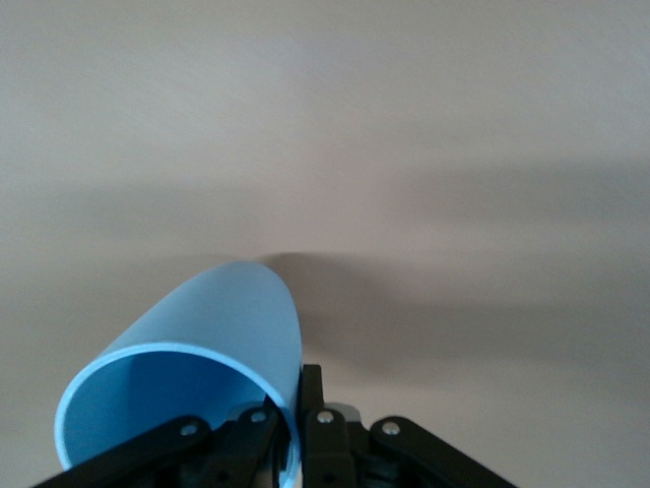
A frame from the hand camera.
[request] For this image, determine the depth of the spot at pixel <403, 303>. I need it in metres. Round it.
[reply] 0.23 metres
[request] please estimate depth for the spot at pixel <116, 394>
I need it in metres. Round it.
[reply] 0.14 metres
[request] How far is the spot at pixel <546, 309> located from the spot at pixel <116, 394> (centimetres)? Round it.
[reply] 22 centimetres
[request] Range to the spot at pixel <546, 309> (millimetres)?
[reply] 222 millimetres
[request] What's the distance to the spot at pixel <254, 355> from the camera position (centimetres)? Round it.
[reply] 12 centimetres
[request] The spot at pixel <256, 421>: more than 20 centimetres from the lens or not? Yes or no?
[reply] no
